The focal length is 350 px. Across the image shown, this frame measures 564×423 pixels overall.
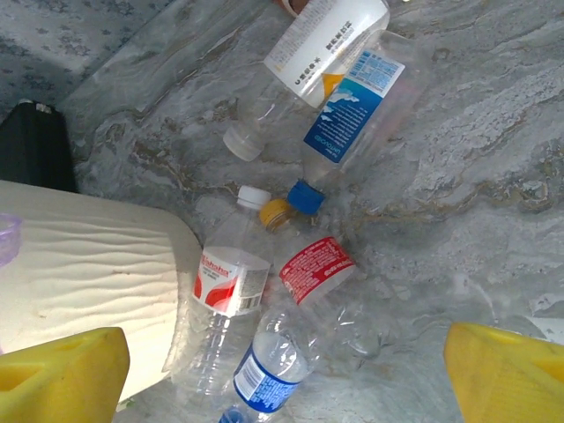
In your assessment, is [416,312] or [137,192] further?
[137,192]

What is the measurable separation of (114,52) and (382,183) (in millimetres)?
511

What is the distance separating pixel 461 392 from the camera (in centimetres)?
8.8

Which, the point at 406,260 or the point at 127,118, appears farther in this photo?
the point at 127,118

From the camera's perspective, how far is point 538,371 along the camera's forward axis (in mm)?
65

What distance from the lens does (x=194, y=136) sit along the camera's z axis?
17.37 inches

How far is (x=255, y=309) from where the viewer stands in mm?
346

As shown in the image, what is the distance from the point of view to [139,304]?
1.026 feet

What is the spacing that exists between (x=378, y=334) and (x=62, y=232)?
0.278 m

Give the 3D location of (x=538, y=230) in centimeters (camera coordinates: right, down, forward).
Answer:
(18.8, 1.4, 25.0)

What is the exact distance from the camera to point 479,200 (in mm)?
271

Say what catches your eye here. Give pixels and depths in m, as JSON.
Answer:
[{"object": "blue label bottle", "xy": [269, 370], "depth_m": 0.297}, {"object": "red-and-white label bottle", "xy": [225, 291], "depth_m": 0.319}, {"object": "red label bottle", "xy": [322, 272], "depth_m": 0.274}]

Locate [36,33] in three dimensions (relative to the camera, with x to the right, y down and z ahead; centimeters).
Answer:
(-37.1, -26.8, 51.2)

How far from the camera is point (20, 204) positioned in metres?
0.257

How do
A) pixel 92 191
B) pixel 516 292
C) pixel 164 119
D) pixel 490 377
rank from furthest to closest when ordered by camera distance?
pixel 92 191 > pixel 164 119 > pixel 516 292 > pixel 490 377

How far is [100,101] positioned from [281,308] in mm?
464

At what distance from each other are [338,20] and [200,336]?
12.29 inches

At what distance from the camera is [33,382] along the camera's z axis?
63 millimetres
